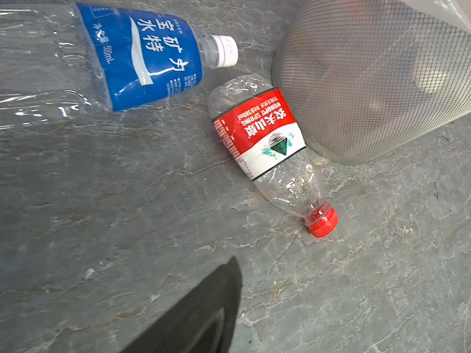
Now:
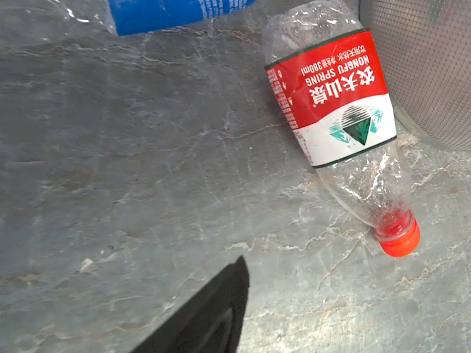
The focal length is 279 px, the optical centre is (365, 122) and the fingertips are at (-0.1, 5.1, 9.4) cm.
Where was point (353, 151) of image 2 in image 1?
[279, 161]
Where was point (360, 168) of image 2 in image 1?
[285, 173]
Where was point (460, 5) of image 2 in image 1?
[334, 66]
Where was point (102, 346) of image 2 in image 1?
[106, 332]
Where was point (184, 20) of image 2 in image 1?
[157, 97]
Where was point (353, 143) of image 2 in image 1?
[278, 155]
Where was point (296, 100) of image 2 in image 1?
[236, 136]
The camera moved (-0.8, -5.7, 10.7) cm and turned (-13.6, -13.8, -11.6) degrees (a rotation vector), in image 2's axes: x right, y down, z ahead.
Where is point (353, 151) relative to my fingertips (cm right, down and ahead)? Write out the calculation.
Same point in image 1: (279, 161)
Lens distortion: small
Without the rotation = (279, 161) rotated by (13.6, 13.8, 11.6) degrees = (349, 84)
Parallax in y = 84 - 151 = -67 px
Pixels from centre = 84 - 122 = -38 px
Depth = (focal length * move down - pixels from centre * move ahead) / parallax = (279 * (-5.7) - (-38) * 10.7) / (-67) = (-1590.3 - (-406.6)) / (-67) = -1183.7 / (-67) = 17.7 cm
Right of the camera = (x - centre x) * depth / focal length = (353 - 365) * 17.7 / 279 = -0.8 cm
Down from the camera = (y - centre y) * depth / focal length = (151 - 122) * 17.7 / 279 = 1.8 cm
Offset = (right, down, depth) - fingertips = (-0.8, 1.8, 17.7) - (-0.1, 5.1, 9.4) = (-0.7, -3.3, 8.3) cm
Is that point where the fingertips would close? no
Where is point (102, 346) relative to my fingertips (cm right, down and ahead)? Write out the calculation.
Same point in image 1: (106, 332)
Lens distortion: small
Without the rotation = (106, 332) rotated by (13.6, 13.8, 11.6) degrees = (207, 185)
Parallax in y = 185 - 346 = -161 px
Pixels from centre = 185 - 122 = 63 px
Depth = (focal length * move down - pixels from centre * move ahead) / parallax = (279 * (-5.7) - 63 * 10.7) / (-161) = (-1590.3 - 674.1) / (-161) = -2264.4 / (-161) = 14.1 cm
Right of the camera ≈ -13.4 cm
Down from the camera ≈ 10.6 cm
Offset = (right, down, depth) - fingertips = (-13.4, 10.6, 14.1) - (-0.1, 5.1, 9.4) = (-13.3, 5.5, 4.7) cm
Is that point where the fingertips would close? no
